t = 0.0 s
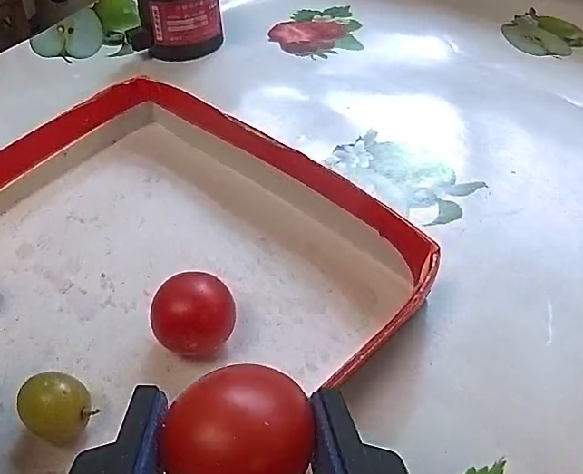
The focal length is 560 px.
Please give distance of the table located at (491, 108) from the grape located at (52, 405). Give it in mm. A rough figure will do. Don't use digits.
Two hundred ninety-three millimetres
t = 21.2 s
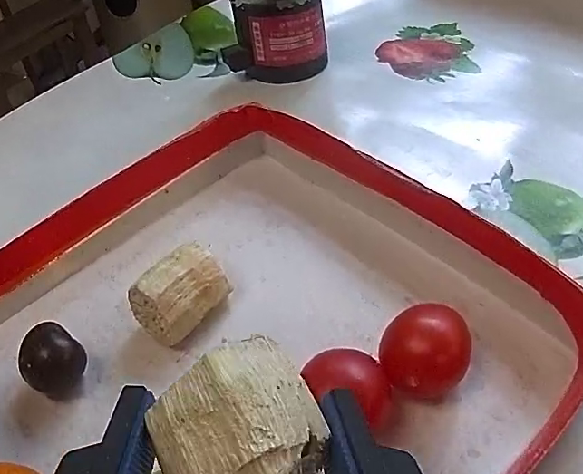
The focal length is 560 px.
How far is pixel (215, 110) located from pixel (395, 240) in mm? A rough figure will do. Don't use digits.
One hundred fifty-seven millimetres
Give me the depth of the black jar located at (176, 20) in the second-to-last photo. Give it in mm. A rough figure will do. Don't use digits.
Three hundred fifty-four millimetres
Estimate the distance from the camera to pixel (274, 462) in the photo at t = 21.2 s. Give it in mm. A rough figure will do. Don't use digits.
Ninety-four millimetres
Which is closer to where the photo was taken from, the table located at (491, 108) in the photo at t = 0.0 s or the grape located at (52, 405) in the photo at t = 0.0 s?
The grape
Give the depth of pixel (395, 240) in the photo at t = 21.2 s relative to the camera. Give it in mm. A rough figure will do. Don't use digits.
Two hundred thirty-nine millimetres
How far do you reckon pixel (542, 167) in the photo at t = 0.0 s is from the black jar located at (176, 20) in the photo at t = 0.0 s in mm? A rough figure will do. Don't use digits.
Two hundred fifty millimetres
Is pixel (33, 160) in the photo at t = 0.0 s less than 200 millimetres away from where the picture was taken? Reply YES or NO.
NO
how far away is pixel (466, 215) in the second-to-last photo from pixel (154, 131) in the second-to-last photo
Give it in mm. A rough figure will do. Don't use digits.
One hundred seventy-nine millimetres
